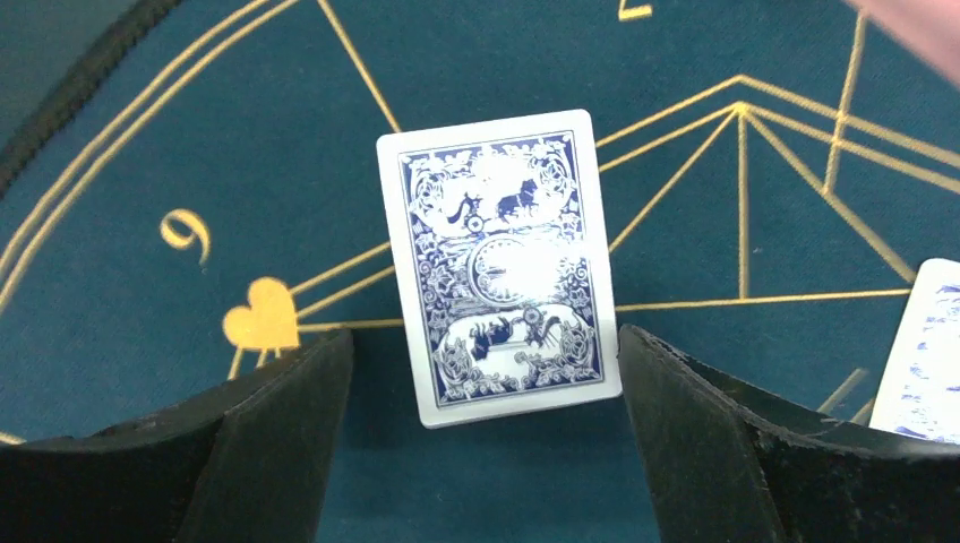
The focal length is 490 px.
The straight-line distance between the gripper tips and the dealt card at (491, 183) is 0.05 m.
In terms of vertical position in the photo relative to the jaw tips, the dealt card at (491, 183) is further up.
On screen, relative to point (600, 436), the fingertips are higher.
